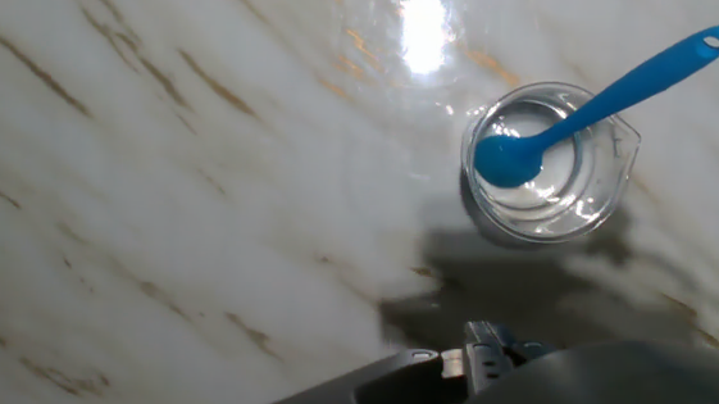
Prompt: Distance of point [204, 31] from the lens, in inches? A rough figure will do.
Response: approximately 17 inches

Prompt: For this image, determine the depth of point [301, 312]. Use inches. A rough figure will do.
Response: approximately 17 inches

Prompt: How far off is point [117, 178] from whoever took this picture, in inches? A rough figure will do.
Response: approximately 17 inches

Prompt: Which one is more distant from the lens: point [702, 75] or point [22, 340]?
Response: point [22, 340]

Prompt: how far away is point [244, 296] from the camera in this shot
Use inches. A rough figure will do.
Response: approximately 17 inches

